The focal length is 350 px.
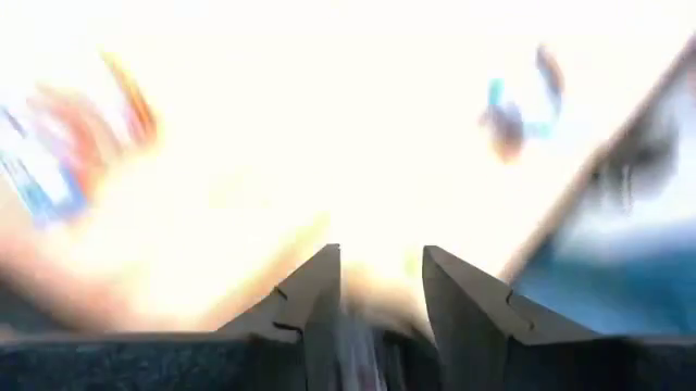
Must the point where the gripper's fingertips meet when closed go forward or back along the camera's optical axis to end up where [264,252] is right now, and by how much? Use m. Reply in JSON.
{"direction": "forward", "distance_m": 0.177}

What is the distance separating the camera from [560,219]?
0.36 meters

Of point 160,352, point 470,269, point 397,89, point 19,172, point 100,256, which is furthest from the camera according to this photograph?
point 397,89

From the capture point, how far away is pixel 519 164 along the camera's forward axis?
339mm

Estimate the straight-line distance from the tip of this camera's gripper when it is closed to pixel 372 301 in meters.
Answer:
0.22

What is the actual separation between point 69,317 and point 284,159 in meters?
0.20

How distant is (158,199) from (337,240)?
0.14m

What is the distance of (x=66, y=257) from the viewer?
252 millimetres

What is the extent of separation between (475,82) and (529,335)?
30.5 cm

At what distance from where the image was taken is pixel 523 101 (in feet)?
1.10

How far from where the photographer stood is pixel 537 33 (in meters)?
0.33

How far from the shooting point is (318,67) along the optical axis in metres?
0.28

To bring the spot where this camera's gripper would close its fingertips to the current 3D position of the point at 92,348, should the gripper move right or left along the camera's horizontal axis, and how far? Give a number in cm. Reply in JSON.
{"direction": "left", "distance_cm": 3.6}

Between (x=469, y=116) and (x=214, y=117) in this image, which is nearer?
(x=214, y=117)

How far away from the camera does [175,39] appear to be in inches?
10.14

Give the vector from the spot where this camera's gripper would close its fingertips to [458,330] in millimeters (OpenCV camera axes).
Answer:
(14, 11, -30)

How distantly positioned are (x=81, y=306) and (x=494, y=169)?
36.0 cm

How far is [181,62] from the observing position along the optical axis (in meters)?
0.26

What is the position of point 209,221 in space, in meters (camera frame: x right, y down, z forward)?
(-0.111, 0.017, 0.274)

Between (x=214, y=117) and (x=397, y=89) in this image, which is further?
(x=397, y=89)

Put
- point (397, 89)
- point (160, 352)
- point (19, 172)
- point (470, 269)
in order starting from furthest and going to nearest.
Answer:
point (397, 89) > point (19, 172) > point (470, 269) > point (160, 352)

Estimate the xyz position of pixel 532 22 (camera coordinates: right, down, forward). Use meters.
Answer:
(0.171, -0.167, 0.330)

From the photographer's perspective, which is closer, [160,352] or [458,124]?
[160,352]

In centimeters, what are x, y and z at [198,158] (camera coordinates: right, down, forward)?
(-11.7, -3.1, 26.8)

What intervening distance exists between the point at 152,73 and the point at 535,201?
1.159 feet

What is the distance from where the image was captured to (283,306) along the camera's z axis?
6.7 centimetres

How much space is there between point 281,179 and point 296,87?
0.07 meters
